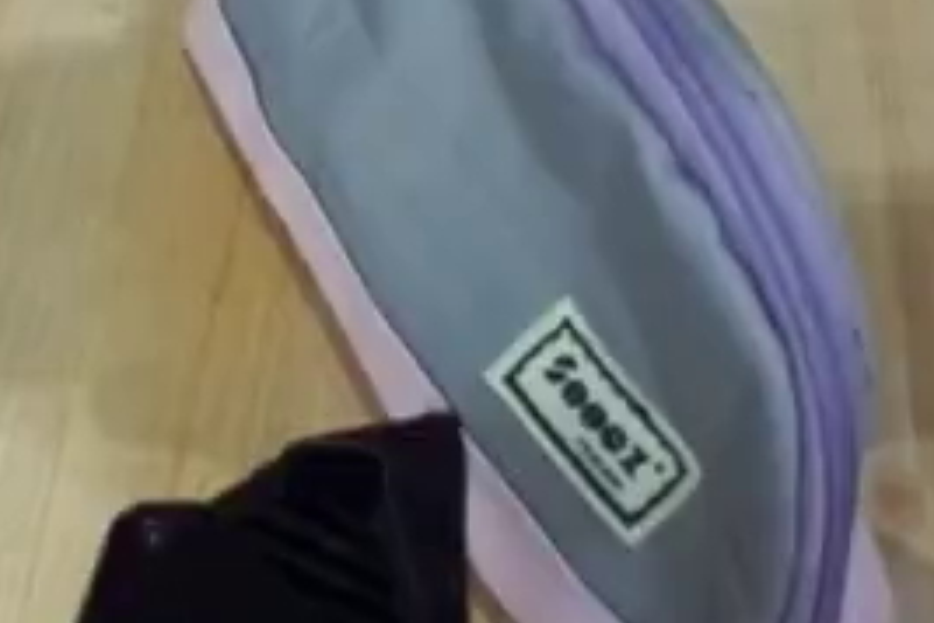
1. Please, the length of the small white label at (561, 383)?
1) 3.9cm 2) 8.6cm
1
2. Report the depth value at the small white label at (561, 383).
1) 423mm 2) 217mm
2
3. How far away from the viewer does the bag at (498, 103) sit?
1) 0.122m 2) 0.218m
2
